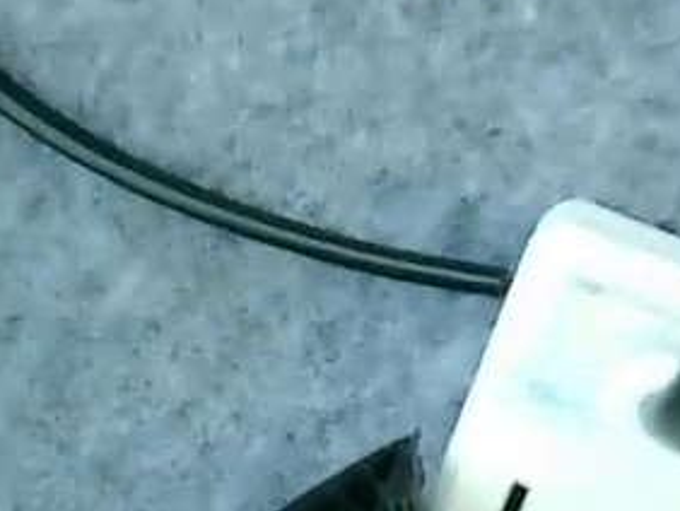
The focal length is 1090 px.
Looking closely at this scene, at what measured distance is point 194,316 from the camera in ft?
0.488

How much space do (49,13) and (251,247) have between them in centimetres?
3.8

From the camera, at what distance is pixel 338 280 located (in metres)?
0.140

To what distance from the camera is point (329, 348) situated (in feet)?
0.469

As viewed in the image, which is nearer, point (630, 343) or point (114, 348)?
point (630, 343)

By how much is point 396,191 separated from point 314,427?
0.115 feet

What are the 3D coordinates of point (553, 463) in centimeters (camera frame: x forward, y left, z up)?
(11.4, -2.3, -2.2)

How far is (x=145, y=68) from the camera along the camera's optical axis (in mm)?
142

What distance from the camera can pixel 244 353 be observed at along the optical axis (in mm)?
148

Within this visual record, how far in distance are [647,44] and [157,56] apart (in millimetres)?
60

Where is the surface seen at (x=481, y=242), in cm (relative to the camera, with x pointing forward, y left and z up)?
(13.2, -1.7, 0.2)

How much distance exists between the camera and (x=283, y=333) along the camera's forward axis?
0.475 ft

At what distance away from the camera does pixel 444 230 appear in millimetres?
133

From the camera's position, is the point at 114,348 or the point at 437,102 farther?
the point at 114,348

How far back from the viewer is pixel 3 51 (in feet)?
0.486

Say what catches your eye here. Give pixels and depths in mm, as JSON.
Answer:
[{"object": "white outlet socket", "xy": [582, 468], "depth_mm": 114}]
